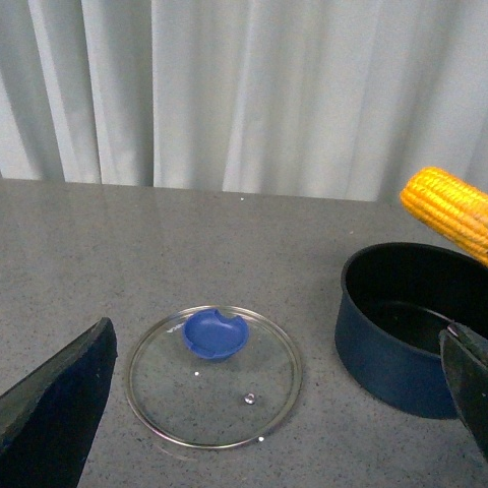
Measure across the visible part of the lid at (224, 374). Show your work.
Physical span ≈ 17.3 cm
Edge pixels: (128, 401), (300, 354)
Span in pixels = √((300 − 128)² + (401 − 354)²) = 178 px
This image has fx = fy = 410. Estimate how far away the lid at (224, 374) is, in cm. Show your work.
Depth = focal length × physical span ÷ span in pixels = 410 × 17.3 ÷ 178 = 39.8 cm
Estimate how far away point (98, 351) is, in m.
0.090
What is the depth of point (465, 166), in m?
0.677
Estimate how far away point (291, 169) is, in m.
0.739
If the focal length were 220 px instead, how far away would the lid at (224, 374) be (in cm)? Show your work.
Depth = focal length × physical span ÷ span in pixels = 220 × 17.3 ÷ 178 = 21.4 cm
